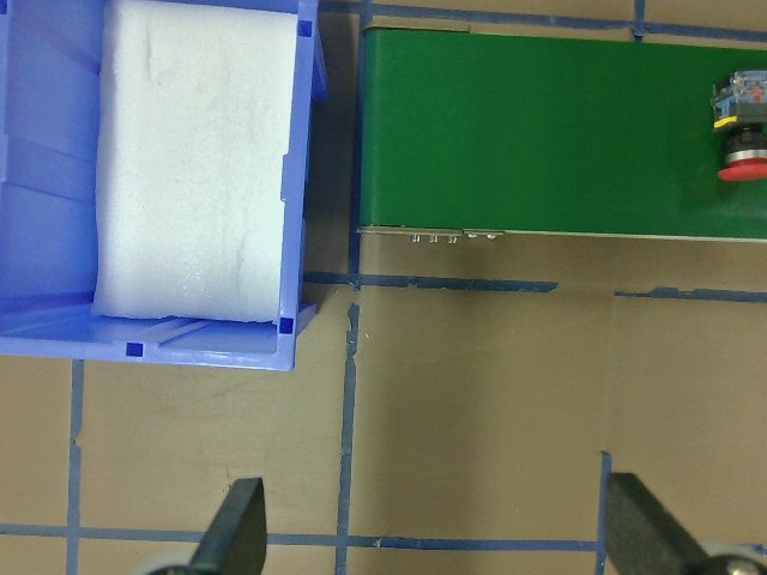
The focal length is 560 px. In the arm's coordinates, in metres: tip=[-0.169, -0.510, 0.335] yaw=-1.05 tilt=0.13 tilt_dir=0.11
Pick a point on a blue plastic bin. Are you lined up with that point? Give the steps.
Blue plastic bin: at (49, 36)
Spot straight below the gripper: (384, 356)
Error right in the picture ~ -0.232 m
Error up in the picture ~ 0.240 m
Picture right, in the arm's axes = (cos(yaw), sin(yaw)) = (cos(-1.05), sin(-1.05)) = (0.498, -0.867)
Picture up, in the arm's axes = (-sin(yaw), cos(yaw)) = (0.867, 0.498)
Move = error right * picture right + error up * picture up = -0.232 * (0.498, -0.867) + 0.240 * (0.867, 0.498) = (0.093, 0.321) m
Goal = tip + move = (-0.169, -0.510) + (0.093, 0.321) = (-0.076, -0.189) m
Distance to move = sqrt(0.093**2 + 0.321**2) = 0.334 m
Lined up (within 0.02 m)? 0.334 >= 0.02, so no
